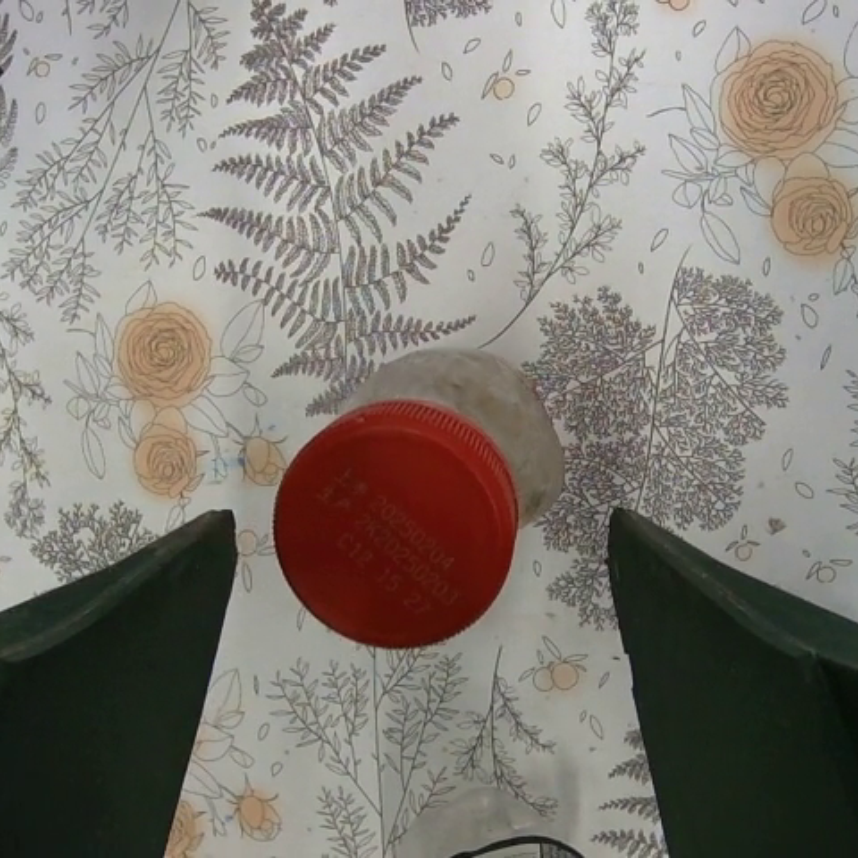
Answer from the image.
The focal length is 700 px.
(1) Find the depth of the red cap near (395, 508). Measure in centimetres.
Solution: Approximately 10.7 centimeters.
(2) Determine the left-right offset of the red cap near (395, 508) from the fingertips. Measure in centimetres.
Solution: About 0.3 centimeters to the left.
